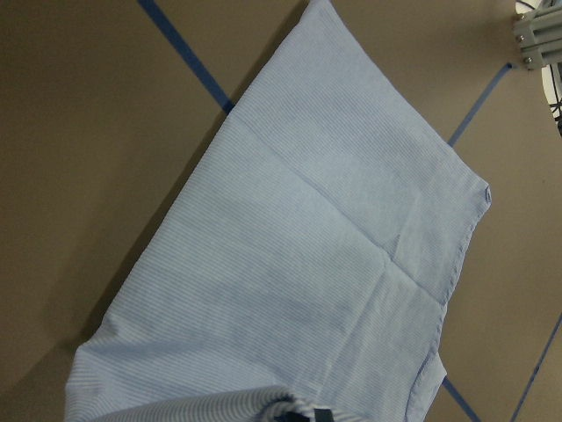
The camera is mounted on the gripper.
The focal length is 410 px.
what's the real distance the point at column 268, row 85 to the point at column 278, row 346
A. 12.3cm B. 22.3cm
B
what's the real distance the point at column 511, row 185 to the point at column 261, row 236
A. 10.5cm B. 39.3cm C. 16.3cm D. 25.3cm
B
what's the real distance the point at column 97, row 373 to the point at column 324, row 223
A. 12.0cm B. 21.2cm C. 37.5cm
B
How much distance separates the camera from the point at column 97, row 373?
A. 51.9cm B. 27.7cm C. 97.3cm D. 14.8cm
B
